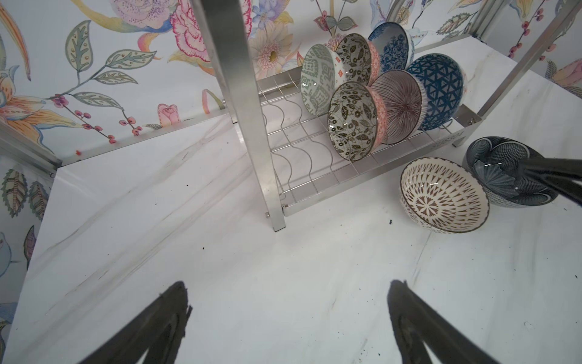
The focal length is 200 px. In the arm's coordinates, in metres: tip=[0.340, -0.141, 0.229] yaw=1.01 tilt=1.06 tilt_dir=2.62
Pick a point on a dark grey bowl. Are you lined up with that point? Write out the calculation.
Dark grey bowl: at (504, 170)
Where the gripper would land if lowered vertically: (297, 313)
Error right in the image ≈ 0.353 m
Error up in the image ≈ 0.182 m
Image right, in the arm's axes = (cos(yaw), sin(yaw)) = (cos(1.01), sin(1.01)) = (0.532, 0.847)
Image up, in the arm's axes = (-sin(yaw), cos(yaw)) = (-0.847, 0.532)
Move = error right * image right + error up * image up = 0.353 * (0.532, 0.847) + 0.182 * (-0.847, 0.532) = (0.034, 0.396) m
Goal = tip + move = (0.340, -0.141) + (0.034, 0.396) = (0.374, 0.255) m
Length of the move = sqrt(0.034^2 + 0.396^2) = 0.397 m
Lined up (within 0.02 m)? 0.397 >= 0.02, so no
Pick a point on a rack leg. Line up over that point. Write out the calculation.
Rack leg: at (252, 126)
Where the gripper would land if lowered vertically: (297, 313)
Error right in the image ≈ -0.026 m
Error up in the image ≈ 0.111 m
Image right, in the arm's axes = (cos(yaw), sin(yaw)) = (cos(1.01), sin(1.01)) = (0.532, 0.847)
Image up, in the arm's axes = (-sin(yaw), cos(yaw)) = (-0.847, 0.532)
Move = error right * image right + error up * image up = -0.026 * (0.532, 0.847) + 0.111 * (-0.847, 0.532) = (-0.108, 0.037) m
Goal = tip + move = (0.340, -0.141) + (-0.108, 0.037) = (0.232, -0.104) m
Length of the move = sqrt((-0.108)^2 + 0.037^2) = 0.114 m
Already lined up (within 0.02 m)? 0.114 >= 0.02, so no
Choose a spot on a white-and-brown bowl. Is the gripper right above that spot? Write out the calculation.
White-and-brown bowl: at (444, 195)
Where the gripper would land if lowered vertically: (297, 313)
Error right in the image ≈ 0.244 m
Error up in the image ≈ 0.146 m
Image right, in the arm's axes = (cos(yaw), sin(yaw)) = (cos(1.01), sin(1.01)) = (0.532, 0.847)
Image up, in the arm's axes = (-sin(yaw), cos(yaw)) = (-0.847, 0.532)
Move = error right * image right + error up * image up = 0.244 * (0.532, 0.847) + 0.146 * (-0.847, 0.532) = (0.006, 0.284) m
Goal = tip + move = (0.340, -0.141) + (0.006, 0.284) = (0.346, 0.143) m
Length of the move = sqrt(0.006^2 + 0.284^2) = 0.284 m
Lined up (within 0.02 m)? 0.284 >= 0.02, so no
